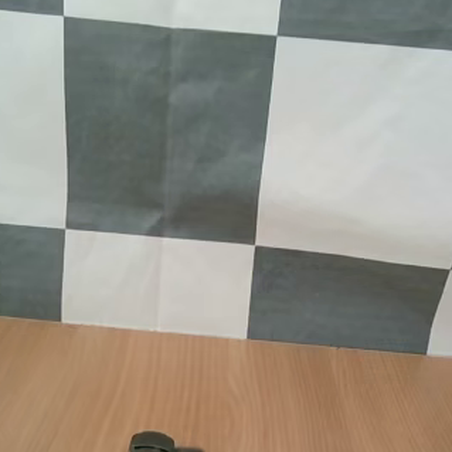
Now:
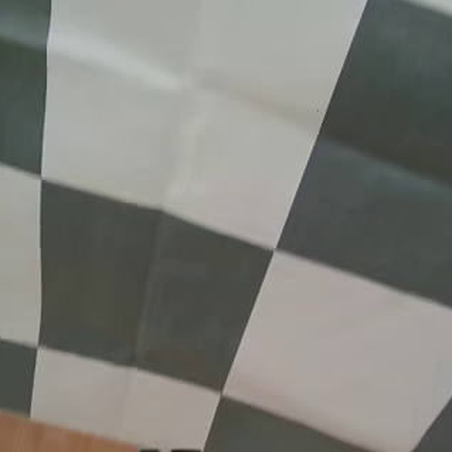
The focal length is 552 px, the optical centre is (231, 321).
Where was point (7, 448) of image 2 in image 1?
[40, 343]
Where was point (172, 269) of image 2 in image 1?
[188, 92]
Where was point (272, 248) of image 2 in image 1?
[275, 35]
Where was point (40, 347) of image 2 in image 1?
[68, 230]
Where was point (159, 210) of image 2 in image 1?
[169, 26]
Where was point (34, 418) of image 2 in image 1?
[65, 322]
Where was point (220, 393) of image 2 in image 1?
[253, 243]
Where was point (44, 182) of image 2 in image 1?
[67, 19]
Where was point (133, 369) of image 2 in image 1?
[163, 235]
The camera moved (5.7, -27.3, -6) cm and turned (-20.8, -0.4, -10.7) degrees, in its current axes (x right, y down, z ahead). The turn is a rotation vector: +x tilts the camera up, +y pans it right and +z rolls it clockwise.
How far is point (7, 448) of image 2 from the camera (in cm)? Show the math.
Same point in image 1: (40, 343)
Lens distortion: small
With the camera's turn undone = (40, 343) rotated by (20.8, 0.4, 10.7) degrees = (51, 98)
Parallax in y = 98 - 448 = -350 px
Pixels from centre = 98 - 321 = -223 px
Depth = (focal length * move down - pixels from centre * move ahead) / parallax = (552 * (-27.3) - (-223) * (-6)) / (-350) = (-15069.6 - 1338) / (-350) = -16407.6 / (-350) = 46.9 cm
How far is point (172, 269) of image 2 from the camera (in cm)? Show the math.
Same point in image 1: (188, 92)
Lens distortion: small
With the camera's turn undone = (188, 92) rotated by (20.8, 0.4, 10.7) degrees = (258, -204)
Parallax in y = -204 - 269 = -473 px
Pixels from centre = -204 - 321 = -525 px
Depth = (focal length * move down - pixels from centre * move ahead) / parallax = (552 * (-27.3) - (-525) * (-6)) / (-473) = (-15069.6 - 3150) / (-473) = -18219.6 / (-473) = 38.5 cm
